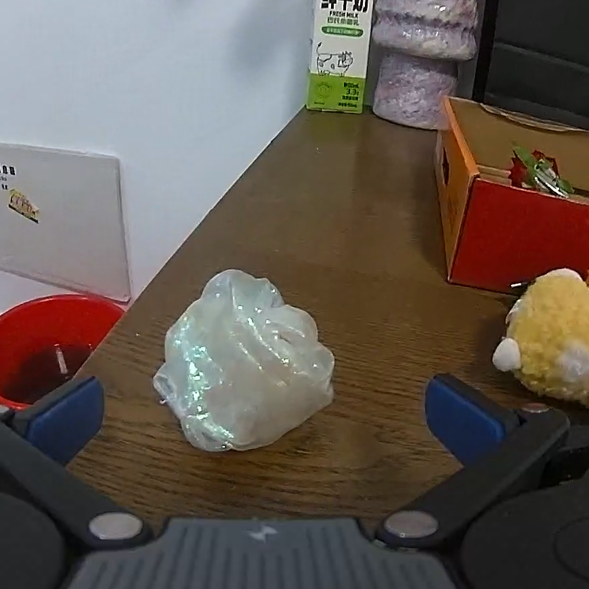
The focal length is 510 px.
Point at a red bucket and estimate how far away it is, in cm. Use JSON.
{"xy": [72, 319], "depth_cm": 100.1}
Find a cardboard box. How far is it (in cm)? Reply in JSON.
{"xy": [504, 236], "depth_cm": 27.5}
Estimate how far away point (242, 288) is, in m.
0.182
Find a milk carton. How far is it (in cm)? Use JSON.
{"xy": [335, 83], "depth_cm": 62.3}
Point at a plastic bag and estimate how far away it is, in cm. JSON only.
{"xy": [244, 374], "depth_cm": 16.9}
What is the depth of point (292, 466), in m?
0.189
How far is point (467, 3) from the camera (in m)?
0.516
